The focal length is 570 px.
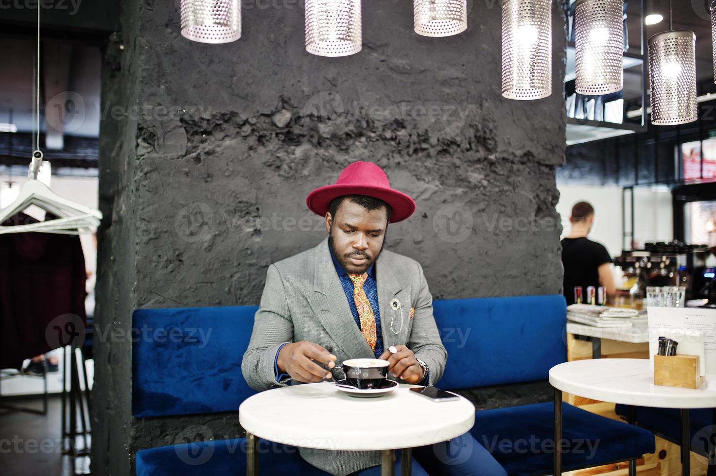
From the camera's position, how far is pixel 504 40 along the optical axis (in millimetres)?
2234

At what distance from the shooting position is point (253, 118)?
8.39ft

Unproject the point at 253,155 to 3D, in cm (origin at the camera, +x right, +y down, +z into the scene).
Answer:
(-47, -37, 256)

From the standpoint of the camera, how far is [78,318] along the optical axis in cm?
250

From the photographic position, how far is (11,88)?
5719 mm

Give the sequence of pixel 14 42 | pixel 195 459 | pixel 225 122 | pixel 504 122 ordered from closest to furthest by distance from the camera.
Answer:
pixel 195 459, pixel 225 122, pixel 504 122, pixel 14 42

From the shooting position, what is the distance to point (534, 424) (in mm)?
2434

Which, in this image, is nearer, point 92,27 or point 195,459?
point 195,459

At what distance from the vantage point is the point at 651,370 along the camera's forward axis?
208cm

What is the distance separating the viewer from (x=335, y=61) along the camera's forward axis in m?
2.71

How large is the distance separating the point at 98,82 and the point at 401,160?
3.81 metres

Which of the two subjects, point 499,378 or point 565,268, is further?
point 565,268

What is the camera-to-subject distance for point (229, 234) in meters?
2.51

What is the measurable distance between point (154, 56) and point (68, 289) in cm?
106

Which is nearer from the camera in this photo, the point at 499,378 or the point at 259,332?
the point at 259,332

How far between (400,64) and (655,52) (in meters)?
1.14

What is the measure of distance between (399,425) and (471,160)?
189cm

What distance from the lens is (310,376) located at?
1682 mm

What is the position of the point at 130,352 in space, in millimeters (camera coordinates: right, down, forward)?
(-936, 470, 2357)

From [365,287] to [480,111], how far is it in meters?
1.32

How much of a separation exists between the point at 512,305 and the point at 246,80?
165cm

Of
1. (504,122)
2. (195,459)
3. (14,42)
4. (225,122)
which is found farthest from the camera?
(14,42)

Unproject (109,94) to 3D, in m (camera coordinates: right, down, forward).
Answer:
(-1.21, -0.70, 2.79)
